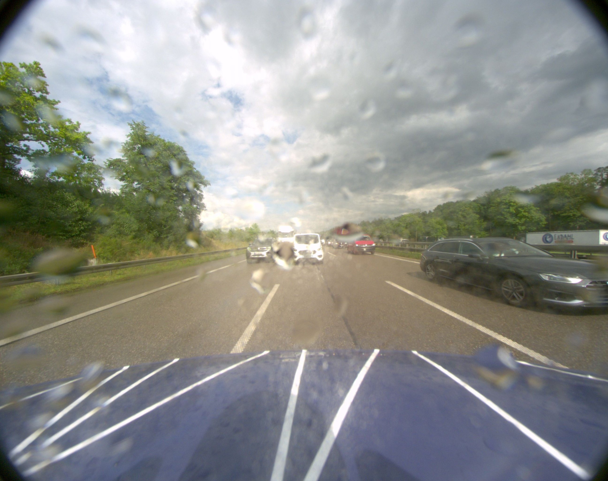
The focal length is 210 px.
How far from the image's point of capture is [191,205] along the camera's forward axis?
24.0m

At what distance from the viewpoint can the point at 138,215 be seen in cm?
1702

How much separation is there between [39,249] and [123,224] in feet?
17.8

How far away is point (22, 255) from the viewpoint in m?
9.05

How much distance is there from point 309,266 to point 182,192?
16.7m

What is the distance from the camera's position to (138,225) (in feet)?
53.9

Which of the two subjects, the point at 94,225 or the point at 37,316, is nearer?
the point at 37,316

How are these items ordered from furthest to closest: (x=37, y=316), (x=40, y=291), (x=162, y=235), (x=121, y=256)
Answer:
(x=162, y=235) → (x=121, y=256) → (x=40, y=291) → (x=37, y=316)

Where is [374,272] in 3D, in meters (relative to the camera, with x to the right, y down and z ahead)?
(3.31, 1.42, 10.30)

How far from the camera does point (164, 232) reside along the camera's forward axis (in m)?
19.3

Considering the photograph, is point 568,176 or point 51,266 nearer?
point 51,266

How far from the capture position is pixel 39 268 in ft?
30.3

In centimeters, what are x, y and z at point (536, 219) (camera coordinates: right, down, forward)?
(3921, -397, 3622)

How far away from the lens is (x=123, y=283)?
30.5 ft

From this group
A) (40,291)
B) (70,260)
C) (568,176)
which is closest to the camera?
(40,291)

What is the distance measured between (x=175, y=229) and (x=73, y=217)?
7683 mm

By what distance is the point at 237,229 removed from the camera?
59437mm

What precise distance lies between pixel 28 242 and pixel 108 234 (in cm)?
379

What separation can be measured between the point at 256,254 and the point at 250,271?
2.71 meters

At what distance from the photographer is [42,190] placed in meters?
12.9

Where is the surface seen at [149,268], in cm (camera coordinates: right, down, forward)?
(-990, 162, 1358)

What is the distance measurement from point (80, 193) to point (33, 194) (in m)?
4.11
